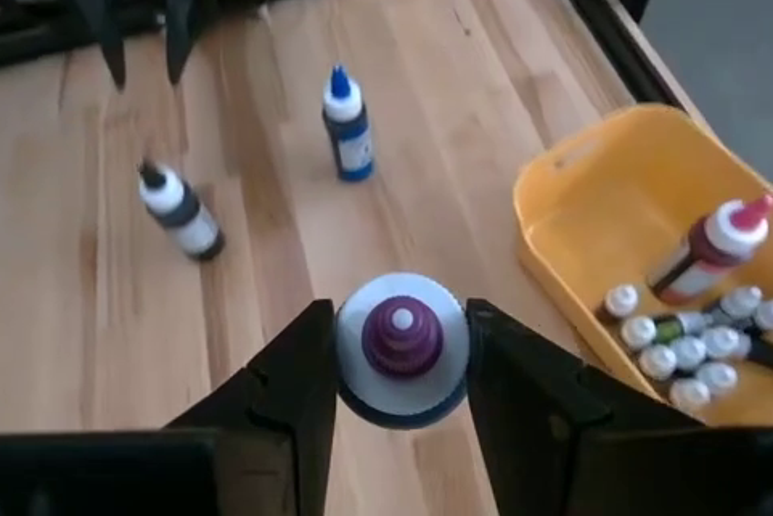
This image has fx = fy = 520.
(1) With image rows numbered from the top starting at zero, is the row number of the black-capped food coloring bottle at pixel (175, 206) larger than that of the blue-labelled bottle at pixel (347, 124)? Format: JSON
Solution: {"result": "yes"}
(2) For a loop over y counting down from height-1 in top-left-origin pixel coordinates, which is reached first, the blue-labelled bottle at pixel (347, 124) or the black-capped food coloring bottle at pixel (175, 206)? Format: JSON
Solution: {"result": "the black-capped food coloring bottle"}
(3) Suppose the frame were flipped horizontally; would the red-capped food coloring bottle at pixel (725, 237) then be leftward of the black-capped food coloring bottle at pixel (175, 206)? Format: JSON
Solution: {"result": "yes"}
(4) To slide the red-capped food coloring bottle at pixel (725, 237) away from the centre of the photo, which side of it should you push on, right or left? Format: JSON
Solution: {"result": "left"}
(5) After mirroring the image horizontally, which of the two has the smaller x coordinate, the blue-labelled bottle at pixel (347, 124) or the black-capped food coloring bottle at pixel (175, 206)? Format: JSON
Solution: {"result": "the blue-labelled bottle"}
